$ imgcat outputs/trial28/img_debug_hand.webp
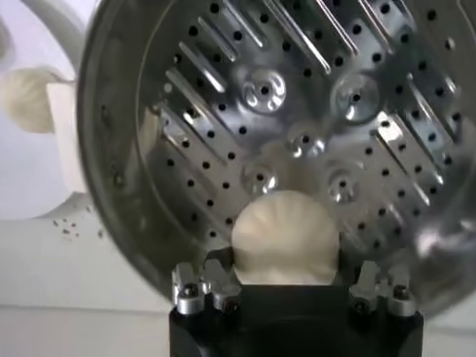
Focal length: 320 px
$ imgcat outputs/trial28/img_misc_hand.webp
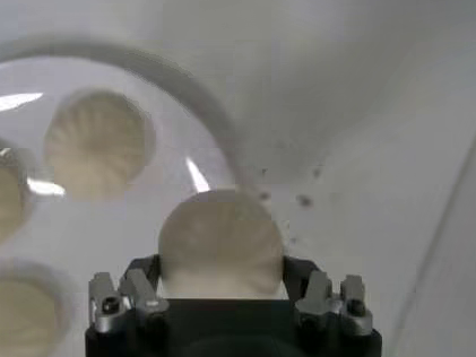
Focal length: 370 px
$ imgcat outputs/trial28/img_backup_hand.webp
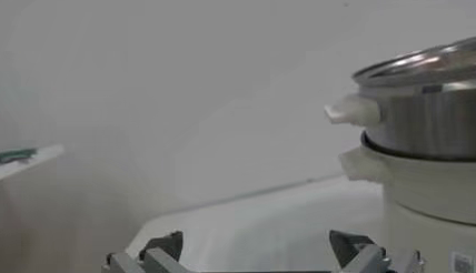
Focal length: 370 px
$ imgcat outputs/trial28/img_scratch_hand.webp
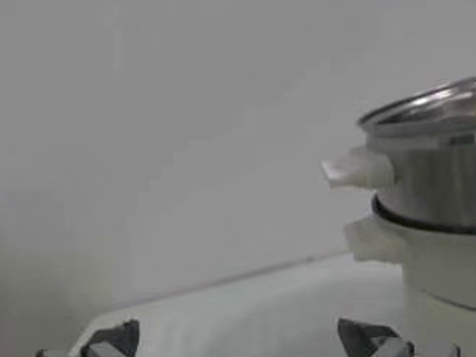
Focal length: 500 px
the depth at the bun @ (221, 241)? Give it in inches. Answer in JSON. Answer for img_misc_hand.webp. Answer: {"answer_in": 8.7}
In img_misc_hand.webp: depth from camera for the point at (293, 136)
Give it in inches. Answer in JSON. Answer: {"answer_in": 14.5}
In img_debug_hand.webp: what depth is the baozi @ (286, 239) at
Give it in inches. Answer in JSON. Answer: {"answer_in": 8.7}
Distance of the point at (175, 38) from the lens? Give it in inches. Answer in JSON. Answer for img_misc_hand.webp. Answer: {"answer_in": 13.0}
